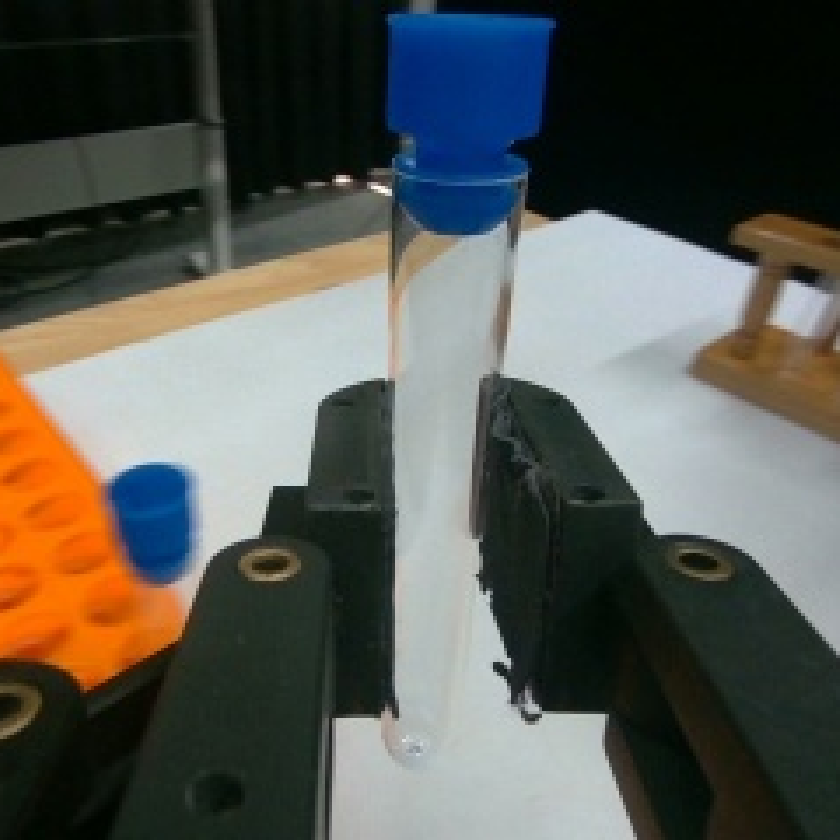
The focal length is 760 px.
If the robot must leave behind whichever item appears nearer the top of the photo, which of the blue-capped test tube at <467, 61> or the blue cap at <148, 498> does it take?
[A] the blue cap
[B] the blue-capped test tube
[A]

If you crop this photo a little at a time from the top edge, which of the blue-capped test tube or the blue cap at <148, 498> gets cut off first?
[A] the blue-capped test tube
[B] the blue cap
[A]

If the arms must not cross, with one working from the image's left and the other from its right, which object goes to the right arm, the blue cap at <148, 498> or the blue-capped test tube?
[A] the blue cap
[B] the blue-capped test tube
[B]

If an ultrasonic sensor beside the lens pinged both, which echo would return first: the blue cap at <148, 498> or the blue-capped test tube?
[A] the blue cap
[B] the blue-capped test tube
[B]

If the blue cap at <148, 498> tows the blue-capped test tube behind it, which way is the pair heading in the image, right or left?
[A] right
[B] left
[B]

